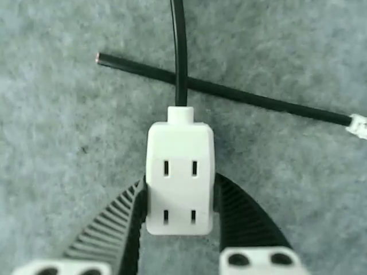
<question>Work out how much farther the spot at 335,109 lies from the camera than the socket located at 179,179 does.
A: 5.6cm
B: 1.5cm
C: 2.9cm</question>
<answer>C: 2.9cm</answer>
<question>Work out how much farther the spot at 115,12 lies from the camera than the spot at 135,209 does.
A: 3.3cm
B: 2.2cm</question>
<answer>B: 2.2cm</answer>
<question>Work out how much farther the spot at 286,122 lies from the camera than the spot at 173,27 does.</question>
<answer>2.6cm.</answer>
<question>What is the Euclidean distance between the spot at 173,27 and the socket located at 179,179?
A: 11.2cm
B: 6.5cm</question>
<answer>B: 6.5cm</answer>
